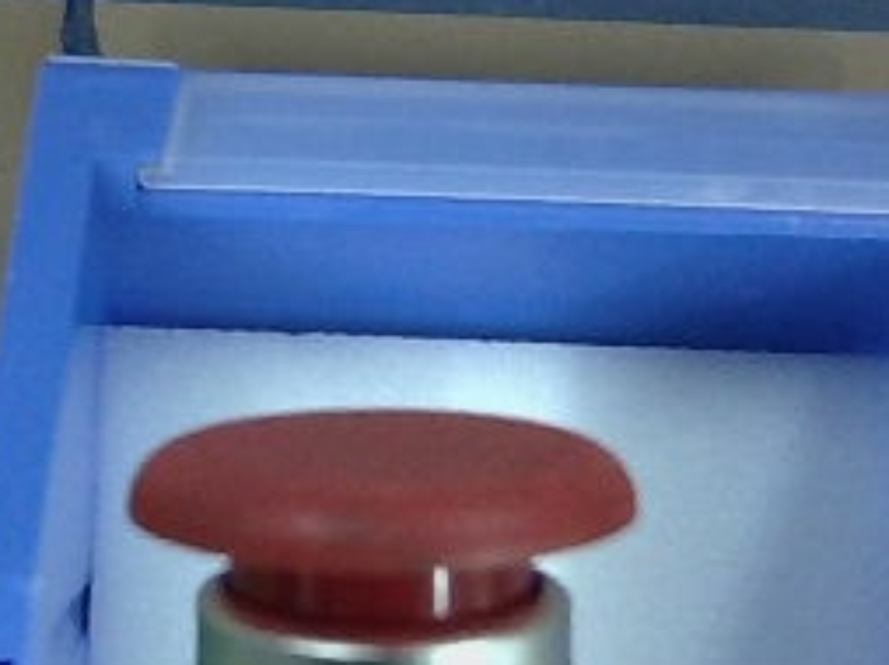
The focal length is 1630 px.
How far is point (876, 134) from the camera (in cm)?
31.6
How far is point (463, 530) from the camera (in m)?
0.135
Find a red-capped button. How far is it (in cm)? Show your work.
Pixel: (355, 519)
Edge pixels: (138, 521), (631, 521)
Size in the image = 631 − 138 = 493 px
Actual size ≈ 4.4 cm
Depth = focal length × actual size ÷ size in the image = 1630 × 4.4 ÷ 493 = 14.5 cm
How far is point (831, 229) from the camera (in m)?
0.302
